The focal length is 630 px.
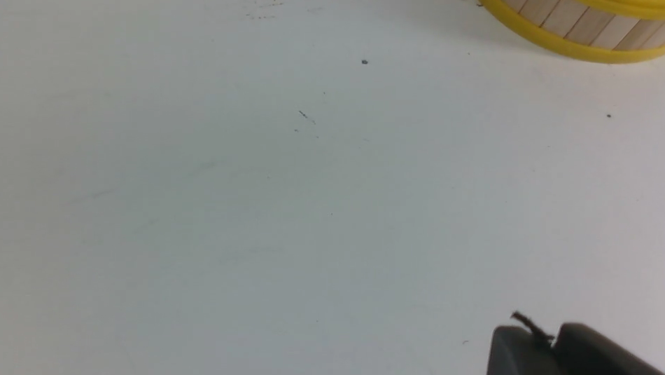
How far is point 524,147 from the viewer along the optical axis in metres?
0.45

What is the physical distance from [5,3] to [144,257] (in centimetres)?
20.9

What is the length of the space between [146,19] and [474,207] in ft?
0.85

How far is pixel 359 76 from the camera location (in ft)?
1.48

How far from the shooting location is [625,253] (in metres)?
0.43

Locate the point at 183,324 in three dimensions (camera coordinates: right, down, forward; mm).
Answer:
(-88, 81, 367)

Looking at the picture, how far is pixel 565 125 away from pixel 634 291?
0.402ft

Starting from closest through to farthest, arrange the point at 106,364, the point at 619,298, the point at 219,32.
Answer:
the point at 106,364
the point at 619,298
the point at 219,32

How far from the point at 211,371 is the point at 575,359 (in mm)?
289

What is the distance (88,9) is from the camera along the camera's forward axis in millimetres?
440

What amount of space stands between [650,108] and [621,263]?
0.12 meters

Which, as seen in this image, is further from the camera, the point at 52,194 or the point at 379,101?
the point at 379,101

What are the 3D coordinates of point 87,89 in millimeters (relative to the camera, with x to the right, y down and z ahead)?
(-163, -65, 416)

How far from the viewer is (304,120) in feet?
1.41

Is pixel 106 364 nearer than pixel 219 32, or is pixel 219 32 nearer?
pixel 106 364

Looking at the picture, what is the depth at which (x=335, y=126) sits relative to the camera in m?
0.43

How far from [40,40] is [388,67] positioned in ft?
0.79

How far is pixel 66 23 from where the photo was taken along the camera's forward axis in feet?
1.42

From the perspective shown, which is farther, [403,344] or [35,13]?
[35,13]

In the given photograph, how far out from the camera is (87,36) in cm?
43.1

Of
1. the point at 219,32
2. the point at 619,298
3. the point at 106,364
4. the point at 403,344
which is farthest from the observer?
the point at 219,32

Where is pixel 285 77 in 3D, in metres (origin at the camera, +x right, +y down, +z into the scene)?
(-0.033, -0.076, 0.442)

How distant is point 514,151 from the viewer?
446 millimetres
